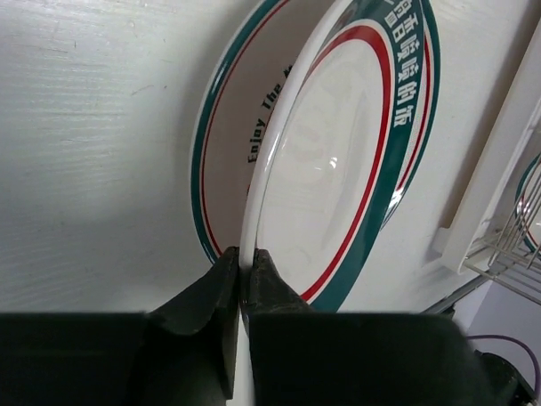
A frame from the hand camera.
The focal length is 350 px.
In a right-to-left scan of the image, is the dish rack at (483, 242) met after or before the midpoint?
before
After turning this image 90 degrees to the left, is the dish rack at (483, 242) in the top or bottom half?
top
